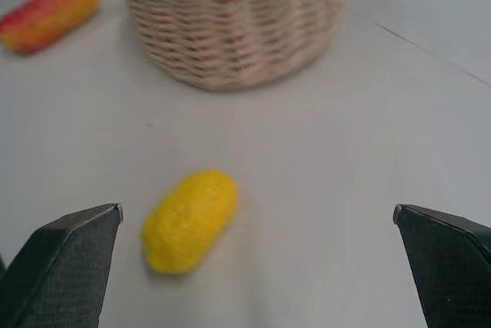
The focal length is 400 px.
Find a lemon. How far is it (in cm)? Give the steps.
Location: (187, 218)
Edges: (151, 268), (225, 173)
Apparent size = √((225 - 151)² + (268 - 173)²) = 120 px
Physical size ≈ 7.7 cm
Distance = focal length × physical size / apparent size = 400 × 7.7 / 120 = 25.7 cm
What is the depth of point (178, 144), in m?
0.326
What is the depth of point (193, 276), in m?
0.258
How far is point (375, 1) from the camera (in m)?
0.415
